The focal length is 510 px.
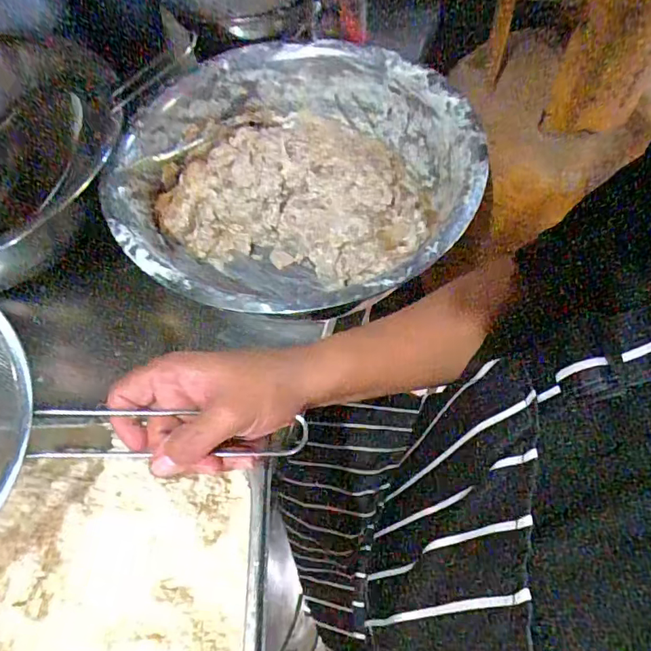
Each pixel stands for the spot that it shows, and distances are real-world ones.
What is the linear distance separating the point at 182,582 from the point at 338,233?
0.332 meters

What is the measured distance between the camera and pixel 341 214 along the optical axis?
0.508 m

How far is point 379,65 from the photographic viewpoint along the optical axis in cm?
54.6

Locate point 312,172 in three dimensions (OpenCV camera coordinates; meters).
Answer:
(-0.014, -0.160, 0.529)

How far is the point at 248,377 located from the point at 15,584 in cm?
21.7

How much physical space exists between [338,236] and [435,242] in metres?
0.125

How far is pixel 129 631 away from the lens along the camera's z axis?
354 millimetres

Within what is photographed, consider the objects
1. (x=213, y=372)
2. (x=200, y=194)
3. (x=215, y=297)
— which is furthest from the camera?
(x=200, y=194)

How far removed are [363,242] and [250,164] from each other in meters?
0.142

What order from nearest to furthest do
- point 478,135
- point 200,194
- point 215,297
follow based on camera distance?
point 215,297, point 478,135, point 200,194

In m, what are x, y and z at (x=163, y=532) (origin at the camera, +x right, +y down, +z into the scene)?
(-0.115, 0.148, 0.361)

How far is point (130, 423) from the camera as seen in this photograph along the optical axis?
1.005 feet

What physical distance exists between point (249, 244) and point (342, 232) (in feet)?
0.360

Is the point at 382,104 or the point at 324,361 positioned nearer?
the point at 324,361

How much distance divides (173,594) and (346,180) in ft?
1.287

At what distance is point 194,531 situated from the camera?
366mm

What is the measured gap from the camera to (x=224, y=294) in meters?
0.397

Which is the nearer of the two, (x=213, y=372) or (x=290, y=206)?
(x=213, y=372)

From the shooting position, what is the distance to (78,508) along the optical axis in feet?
1.124

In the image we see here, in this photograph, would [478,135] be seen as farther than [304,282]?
No

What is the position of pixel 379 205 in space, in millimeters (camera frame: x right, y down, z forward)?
(54, -120, 505)

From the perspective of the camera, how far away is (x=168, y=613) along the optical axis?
14.12 inches

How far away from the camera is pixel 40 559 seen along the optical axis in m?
0.339
